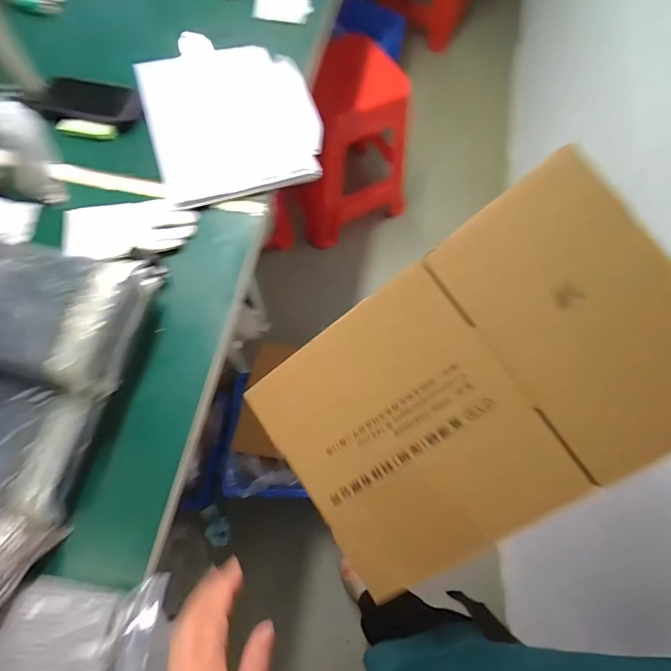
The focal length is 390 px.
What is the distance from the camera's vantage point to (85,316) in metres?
0.42

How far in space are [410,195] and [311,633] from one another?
5.477ft

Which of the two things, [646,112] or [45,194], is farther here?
[646,112]

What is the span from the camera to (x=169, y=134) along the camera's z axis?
2.033ft

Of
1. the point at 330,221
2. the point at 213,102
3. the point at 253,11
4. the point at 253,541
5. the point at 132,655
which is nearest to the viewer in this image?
the point at 132,655

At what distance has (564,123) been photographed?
3.274ft

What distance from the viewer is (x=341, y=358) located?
43.8 cm

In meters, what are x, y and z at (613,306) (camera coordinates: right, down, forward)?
(0.243, -0.026, 0.344)

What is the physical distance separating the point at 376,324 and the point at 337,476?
17.5 cm

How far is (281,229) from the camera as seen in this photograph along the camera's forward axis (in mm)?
1398

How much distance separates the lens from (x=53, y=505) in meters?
0.42

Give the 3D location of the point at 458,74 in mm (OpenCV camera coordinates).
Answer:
(463, -982, 1477)

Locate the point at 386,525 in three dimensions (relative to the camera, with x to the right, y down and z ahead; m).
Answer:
(0.054, 0.201, 0.414)

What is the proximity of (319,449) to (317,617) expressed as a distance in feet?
2.90

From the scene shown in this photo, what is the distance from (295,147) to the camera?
63.1cm

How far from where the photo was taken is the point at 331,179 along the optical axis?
1282mm

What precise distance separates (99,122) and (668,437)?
0.88 meters

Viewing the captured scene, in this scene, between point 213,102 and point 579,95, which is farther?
point 579,95

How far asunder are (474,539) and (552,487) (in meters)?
0.09

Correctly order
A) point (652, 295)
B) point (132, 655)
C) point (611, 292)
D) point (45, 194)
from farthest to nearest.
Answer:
point (45, 194), point (132, 655), point (611, 292), point (652, 295)

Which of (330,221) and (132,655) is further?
(330,221)

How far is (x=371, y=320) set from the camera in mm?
422

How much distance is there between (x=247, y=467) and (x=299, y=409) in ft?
1.91
